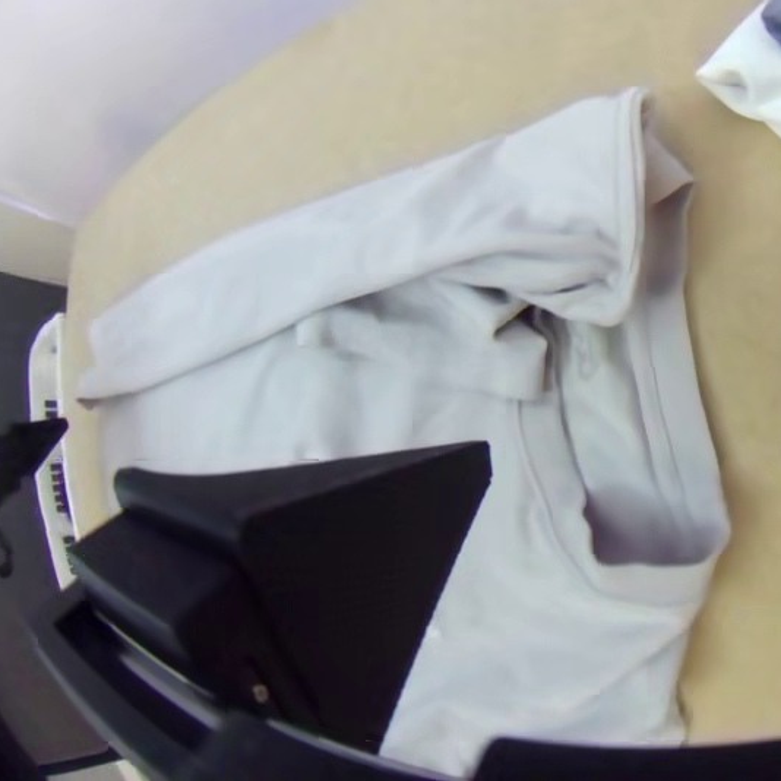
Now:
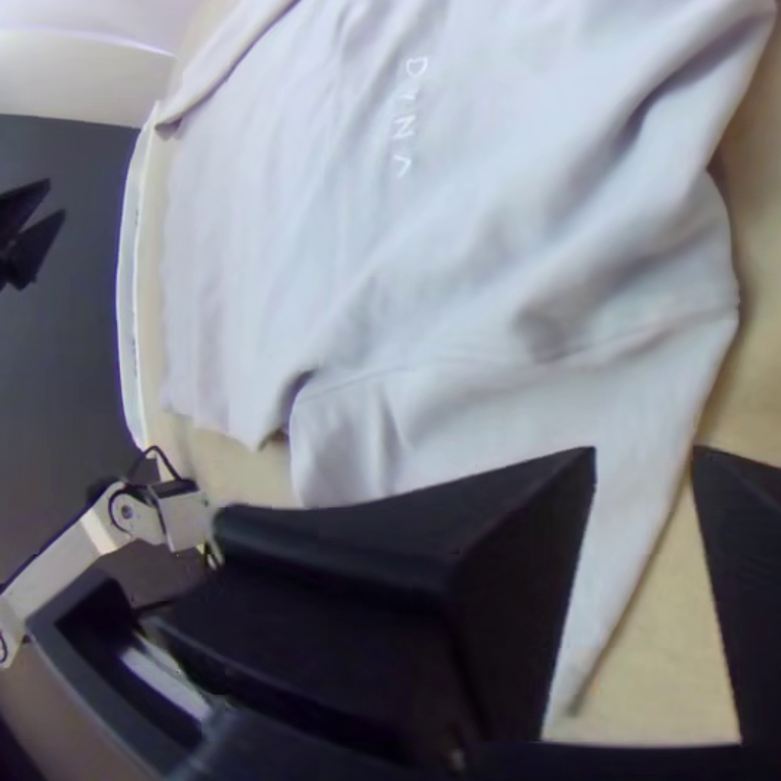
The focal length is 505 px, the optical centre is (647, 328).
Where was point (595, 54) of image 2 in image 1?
[575, 590]
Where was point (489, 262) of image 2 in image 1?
[524, 696]
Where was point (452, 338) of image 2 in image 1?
[505, 727]
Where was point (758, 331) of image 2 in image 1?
[697, 726]
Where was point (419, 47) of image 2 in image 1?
hidden
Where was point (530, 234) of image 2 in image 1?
[552, 687]
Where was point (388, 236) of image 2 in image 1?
[428, 663]
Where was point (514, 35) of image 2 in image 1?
[502, 557]
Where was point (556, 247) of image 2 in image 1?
[572, 695]
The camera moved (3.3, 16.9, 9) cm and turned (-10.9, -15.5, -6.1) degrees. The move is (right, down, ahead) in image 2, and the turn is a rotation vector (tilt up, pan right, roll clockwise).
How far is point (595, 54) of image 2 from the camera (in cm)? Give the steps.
Match in image 1: (575, 590)
Lens distortion: too large to triangulate
Depth by eye: about 14.6 cm
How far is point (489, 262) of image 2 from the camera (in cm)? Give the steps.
Match in image 1: (524, 696)
Lens distortion: too large to triangulate
Depth by eye: about 16.4 cm
